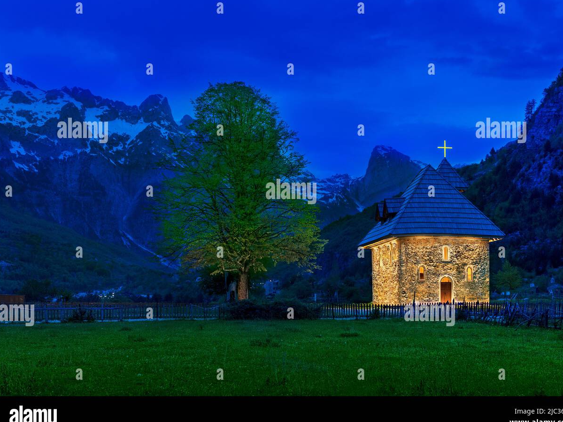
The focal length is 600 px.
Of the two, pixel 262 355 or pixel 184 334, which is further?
pixel 184 334

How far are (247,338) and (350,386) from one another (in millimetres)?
10786

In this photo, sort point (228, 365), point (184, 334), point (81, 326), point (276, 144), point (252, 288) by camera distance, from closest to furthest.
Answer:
point (228, 365) → point (184, 334) → point (81, 326) → point (276, 144) → point (252, 288)

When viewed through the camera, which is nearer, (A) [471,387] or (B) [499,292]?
(A) [471,387]

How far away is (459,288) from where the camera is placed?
136ft

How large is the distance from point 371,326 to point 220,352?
42.3ft

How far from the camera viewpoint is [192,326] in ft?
96.6

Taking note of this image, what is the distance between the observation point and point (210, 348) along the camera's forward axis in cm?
1869

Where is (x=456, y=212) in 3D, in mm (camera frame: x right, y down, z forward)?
(12353, 99, 42307)

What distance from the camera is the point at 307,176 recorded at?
39988 mm

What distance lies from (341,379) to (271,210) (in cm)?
2606

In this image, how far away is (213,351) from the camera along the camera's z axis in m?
17.7

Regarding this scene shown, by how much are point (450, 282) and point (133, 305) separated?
21.9 m

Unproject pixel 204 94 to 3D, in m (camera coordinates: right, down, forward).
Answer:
(-4.77, -7.26, 37.58)

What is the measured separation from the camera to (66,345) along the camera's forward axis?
804 inches

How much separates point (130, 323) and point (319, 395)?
82.3ft

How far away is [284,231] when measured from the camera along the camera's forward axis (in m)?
37.7

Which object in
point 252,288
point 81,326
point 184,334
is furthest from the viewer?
point 252,288

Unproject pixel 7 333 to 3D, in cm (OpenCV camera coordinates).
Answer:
(-1183, 532, 2615)

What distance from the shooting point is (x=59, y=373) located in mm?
13808

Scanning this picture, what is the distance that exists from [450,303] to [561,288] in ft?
150

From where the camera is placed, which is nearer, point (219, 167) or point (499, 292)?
point (219, 167)
